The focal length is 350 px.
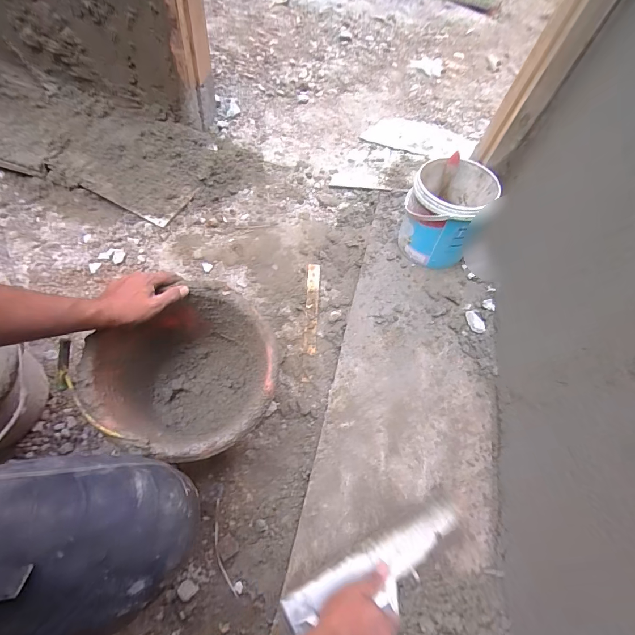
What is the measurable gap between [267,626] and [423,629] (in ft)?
0.743

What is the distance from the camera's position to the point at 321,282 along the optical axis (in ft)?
2.845

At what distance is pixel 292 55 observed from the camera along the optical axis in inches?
54.63

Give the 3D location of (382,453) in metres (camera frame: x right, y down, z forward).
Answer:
(0.115, 0.242, 0.625)

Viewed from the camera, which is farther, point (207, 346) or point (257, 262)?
point (257, 262)

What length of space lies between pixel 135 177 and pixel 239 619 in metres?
0.990

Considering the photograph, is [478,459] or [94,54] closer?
[478,459]

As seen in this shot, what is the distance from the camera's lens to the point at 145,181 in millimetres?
917

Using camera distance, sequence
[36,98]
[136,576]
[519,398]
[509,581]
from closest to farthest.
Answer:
[136,576]
[509,581]
[519,398]
[36,98]

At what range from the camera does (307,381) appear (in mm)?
739

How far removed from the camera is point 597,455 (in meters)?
0.441

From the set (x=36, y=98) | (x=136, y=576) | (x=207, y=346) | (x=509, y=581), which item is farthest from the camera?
(x=36, y=98)

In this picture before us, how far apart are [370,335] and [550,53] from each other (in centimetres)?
69.8

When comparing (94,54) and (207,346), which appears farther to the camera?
(94,54)

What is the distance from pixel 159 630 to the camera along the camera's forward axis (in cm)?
53.2

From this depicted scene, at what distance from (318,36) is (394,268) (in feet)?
4.295

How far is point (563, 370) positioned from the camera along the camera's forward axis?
53.4 centimetres

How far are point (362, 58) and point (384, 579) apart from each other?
1778 mm

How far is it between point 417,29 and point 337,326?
178.5 cm

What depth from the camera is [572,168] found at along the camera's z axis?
0.789 m

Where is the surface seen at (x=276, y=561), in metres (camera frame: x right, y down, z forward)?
(-0.067, 0.393, 0.567)

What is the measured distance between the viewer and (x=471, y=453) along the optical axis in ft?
2.070

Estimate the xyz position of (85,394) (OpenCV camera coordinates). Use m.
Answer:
(-0.334, 0.109, 0.494)
